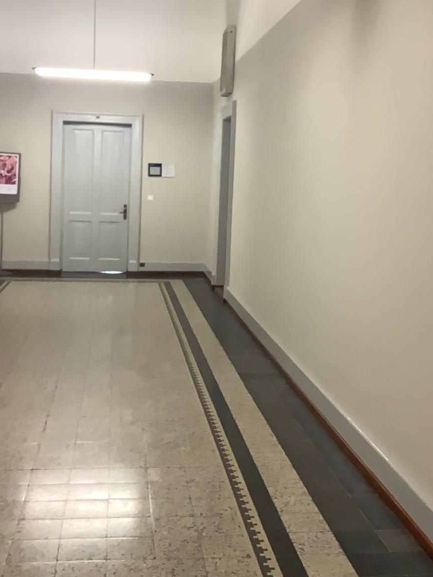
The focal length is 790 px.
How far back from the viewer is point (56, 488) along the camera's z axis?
3.98m

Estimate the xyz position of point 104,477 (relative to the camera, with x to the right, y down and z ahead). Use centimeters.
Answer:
(-57, 96, 415)

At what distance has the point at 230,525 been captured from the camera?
3.67 m

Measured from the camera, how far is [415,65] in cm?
373

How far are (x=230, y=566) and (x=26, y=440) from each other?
5.82 ft

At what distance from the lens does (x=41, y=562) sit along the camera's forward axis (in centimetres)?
326

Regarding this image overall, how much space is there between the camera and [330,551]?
3437 millimetres

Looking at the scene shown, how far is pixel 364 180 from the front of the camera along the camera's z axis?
453 centimetres

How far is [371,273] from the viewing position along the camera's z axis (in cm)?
439

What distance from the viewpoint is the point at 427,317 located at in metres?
3.60

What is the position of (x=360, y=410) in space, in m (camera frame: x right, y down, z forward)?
(0.82, 0.69, 4.59)

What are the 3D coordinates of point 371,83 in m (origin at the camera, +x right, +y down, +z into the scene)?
(0.88, -1.15, 4.40)

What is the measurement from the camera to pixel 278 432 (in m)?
5.01
